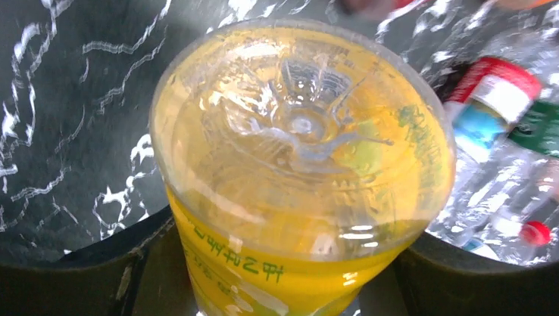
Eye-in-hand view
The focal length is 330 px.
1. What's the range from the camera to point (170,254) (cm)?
9.1 cm.
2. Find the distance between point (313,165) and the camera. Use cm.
8.0 cm.
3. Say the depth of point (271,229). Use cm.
6.9 cm.
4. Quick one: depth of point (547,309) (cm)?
3.6 cm.
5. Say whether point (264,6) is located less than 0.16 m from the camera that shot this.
No.
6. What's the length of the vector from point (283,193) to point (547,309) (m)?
0.048 m.
